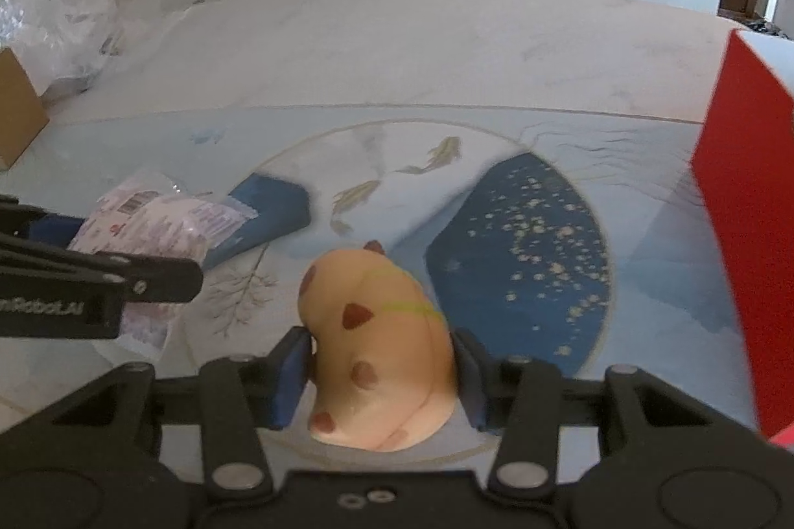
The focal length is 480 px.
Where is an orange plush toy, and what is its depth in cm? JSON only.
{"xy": [387, 386], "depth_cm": 11.3}
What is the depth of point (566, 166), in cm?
30.4
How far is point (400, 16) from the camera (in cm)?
49.9
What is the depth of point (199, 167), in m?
0.346
